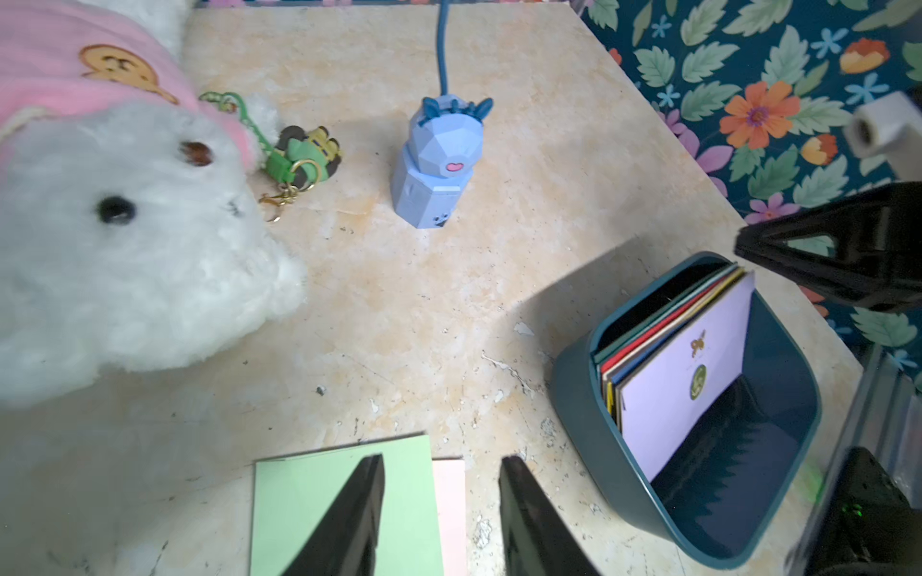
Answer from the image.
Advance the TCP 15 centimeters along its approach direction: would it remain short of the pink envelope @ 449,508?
No
